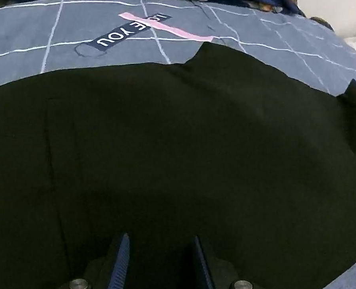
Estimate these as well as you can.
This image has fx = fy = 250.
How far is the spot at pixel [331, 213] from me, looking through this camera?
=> Approx. 15.2 centimetres
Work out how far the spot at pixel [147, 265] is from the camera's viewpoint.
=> Approx. 10.2 centimetres
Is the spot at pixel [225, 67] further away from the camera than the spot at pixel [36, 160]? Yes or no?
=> Yes
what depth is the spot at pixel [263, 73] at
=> Approx. 23.0 centimetres
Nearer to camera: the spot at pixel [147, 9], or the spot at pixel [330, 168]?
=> The spot at pixel [330, 168]
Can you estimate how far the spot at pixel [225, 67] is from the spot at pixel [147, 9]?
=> Approx. 18.9 centimetres
